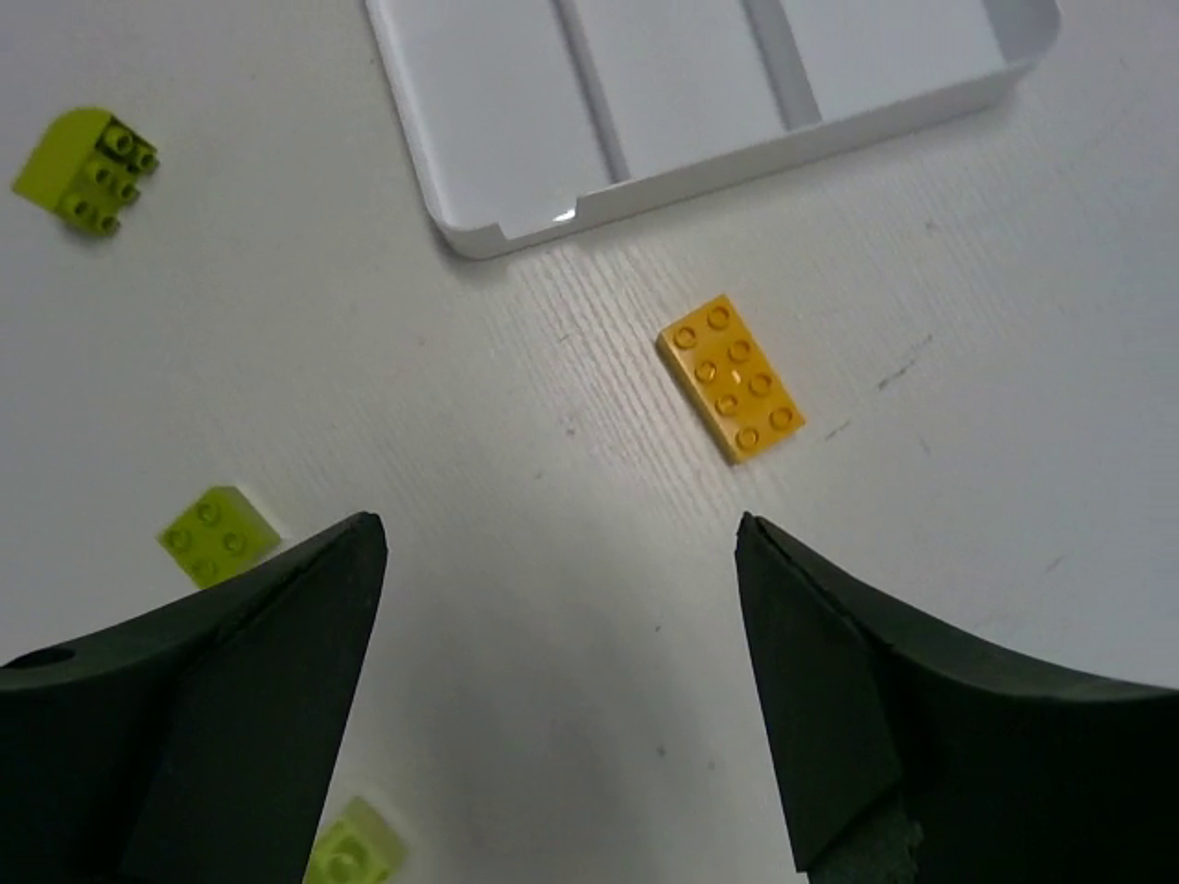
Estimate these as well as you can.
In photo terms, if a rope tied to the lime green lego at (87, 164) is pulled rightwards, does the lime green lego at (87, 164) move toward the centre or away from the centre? toward the centre
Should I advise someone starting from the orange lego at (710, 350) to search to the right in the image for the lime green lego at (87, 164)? no
